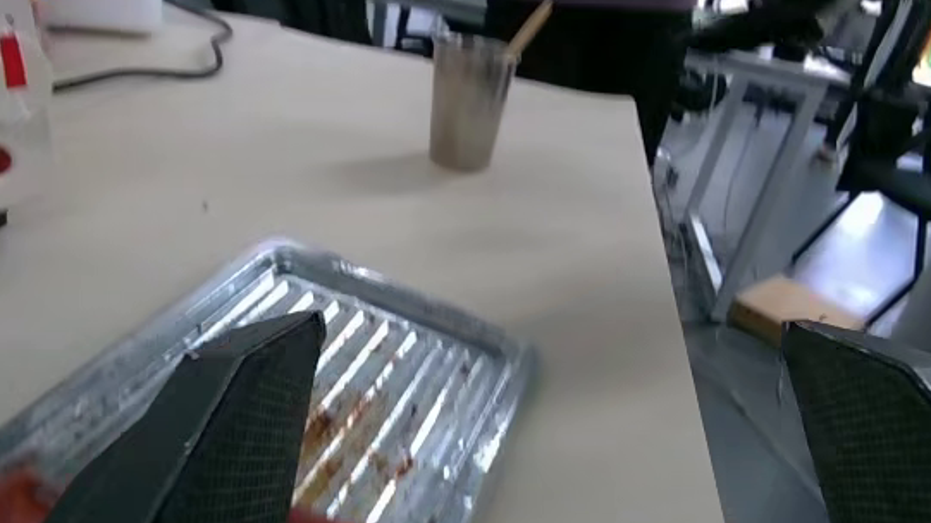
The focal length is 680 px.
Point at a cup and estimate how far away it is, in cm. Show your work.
Position in the image: (474, 69)
Edges: (469, 171), (476, 37)
Apparent size = sqrt((476 - 469)^2 + (171 - 37)^2) = 134 px
True size: about 9.4 cm
Depth = focal length * true size / apparent size = 680 * 9.4 / 134 = 47.7 cm
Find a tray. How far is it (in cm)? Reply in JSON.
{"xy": [420, 384], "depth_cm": 28.3}
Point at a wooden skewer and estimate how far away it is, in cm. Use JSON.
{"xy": [515, 52], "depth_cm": 48.7}
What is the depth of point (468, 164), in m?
0.50
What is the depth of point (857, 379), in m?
0.08
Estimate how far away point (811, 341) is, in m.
0.10
